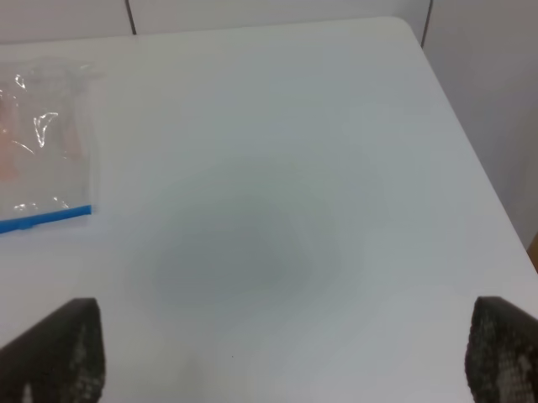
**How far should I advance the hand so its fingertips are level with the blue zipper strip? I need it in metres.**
0.324 metres.

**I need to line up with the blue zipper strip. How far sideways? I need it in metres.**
0.210 metres left.

